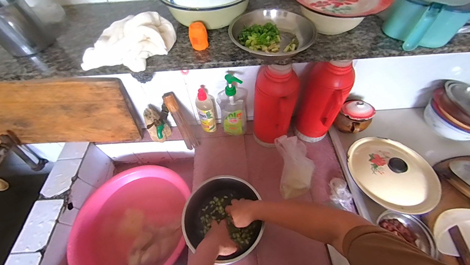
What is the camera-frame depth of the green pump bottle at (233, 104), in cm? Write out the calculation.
Edges: (232, 74), (230, 134)
Real size parallel to the image plane ≈ 22.2 cm
Size in the image = sqrt((232 - 230)^2 + (134 - 74)^2) = 60 px
Focal length ≈ 200 px
Depth = focal length * real size / size in the image = 200 * 22.2 / 60 = 74.0 cm
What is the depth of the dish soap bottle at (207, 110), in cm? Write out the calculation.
Edges: (202, 87), (208, 132)
Real size parallel to the image plane ≈ 17.0 cm
Size in the image = sqrt((208 - 202)^2 + (132 - 87)^2) = 45 px
Depth = focal length * real size / size in the image = 200 * 17.0 / 45 = 75.6 cm
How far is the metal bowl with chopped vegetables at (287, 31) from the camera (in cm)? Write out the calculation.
Edges: (228, 34), (317, 34)
Real size parallel to the image plane ≈ 18.1 cm
Size in the image = 317 - 228 = 89 px
Depth = focal length * real size / size in the image = 200 * 18.1 / 89 = 40.7 cm
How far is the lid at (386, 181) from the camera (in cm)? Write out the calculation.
Edges: (349, 146), (438, 203)
Real size parallel to the image plane ≈ 31.8 cm
Size in the image = sqrt((438 - 349)^2 + (203 - 146)^2) = 106 px
Depth = focal length * real size / size in the image = 200 * 31.8 / 106 = 60.0 cm
